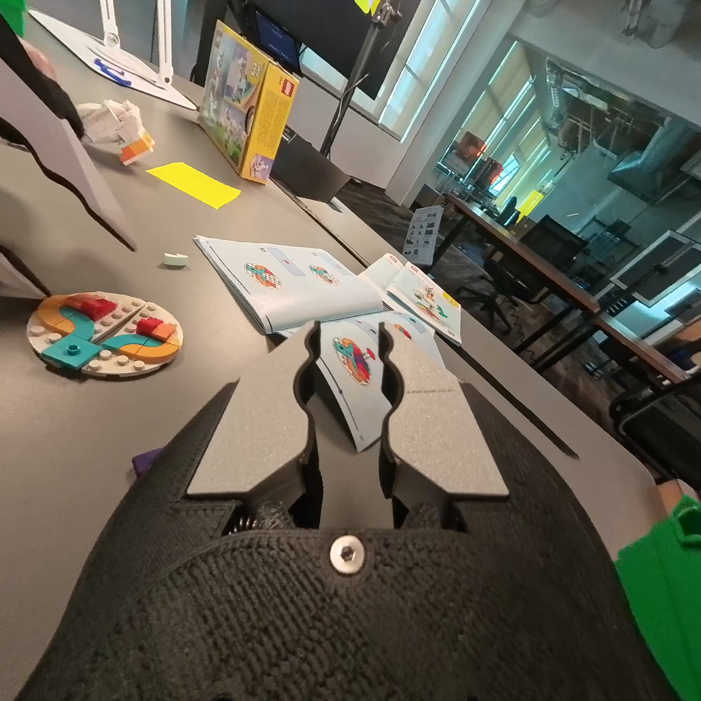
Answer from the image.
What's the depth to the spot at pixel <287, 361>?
Roughly 10.5 cm.

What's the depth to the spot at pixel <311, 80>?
Roughly 303.7 cm.

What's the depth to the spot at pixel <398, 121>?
Roughly 436.2 cm.

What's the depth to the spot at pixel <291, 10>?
Roughly 136.8 cm.

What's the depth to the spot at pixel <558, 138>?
Roughly 496.2 cm.

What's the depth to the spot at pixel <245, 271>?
Roughly 27.1 cm.

